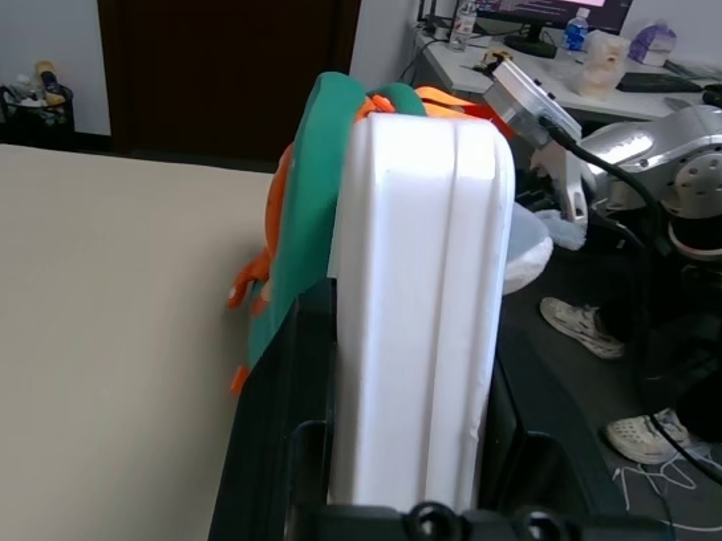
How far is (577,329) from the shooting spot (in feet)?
6.042

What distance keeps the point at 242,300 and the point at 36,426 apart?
187 millimetres

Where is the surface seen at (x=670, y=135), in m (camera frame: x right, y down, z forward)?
(0.222, -0.097, 0.380)

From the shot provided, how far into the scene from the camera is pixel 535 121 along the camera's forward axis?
1.054ft

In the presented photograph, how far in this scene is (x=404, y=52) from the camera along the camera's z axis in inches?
83.72

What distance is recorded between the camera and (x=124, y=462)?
36.8 centimetres

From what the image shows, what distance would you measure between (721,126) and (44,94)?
2.212 metres

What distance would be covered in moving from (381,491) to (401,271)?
0.144ft

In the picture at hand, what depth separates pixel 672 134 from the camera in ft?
1.246

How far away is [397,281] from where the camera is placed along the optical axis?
9.3 centimetres

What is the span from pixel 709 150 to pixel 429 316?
0.372 meters

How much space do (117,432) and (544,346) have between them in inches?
64.15

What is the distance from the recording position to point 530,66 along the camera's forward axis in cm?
172.3

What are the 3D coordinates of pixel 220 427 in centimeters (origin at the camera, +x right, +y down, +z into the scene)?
(-10.8, 12.1, 39.9)

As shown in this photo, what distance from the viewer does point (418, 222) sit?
0.300 ft

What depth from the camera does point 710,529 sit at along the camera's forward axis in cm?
132.8

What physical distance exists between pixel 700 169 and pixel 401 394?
0.377 metres

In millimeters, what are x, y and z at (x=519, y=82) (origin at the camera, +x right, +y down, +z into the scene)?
(95, -112, 315)
